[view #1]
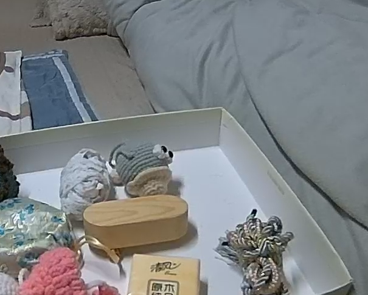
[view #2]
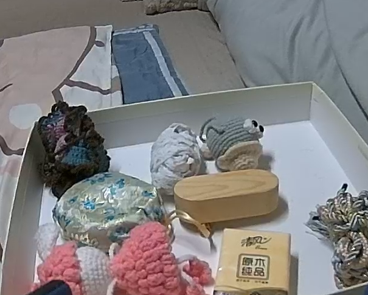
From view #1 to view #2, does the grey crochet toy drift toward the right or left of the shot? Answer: Right
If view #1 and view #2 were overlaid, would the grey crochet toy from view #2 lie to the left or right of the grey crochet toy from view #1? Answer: Right
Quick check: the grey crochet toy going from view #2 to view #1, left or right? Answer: Left
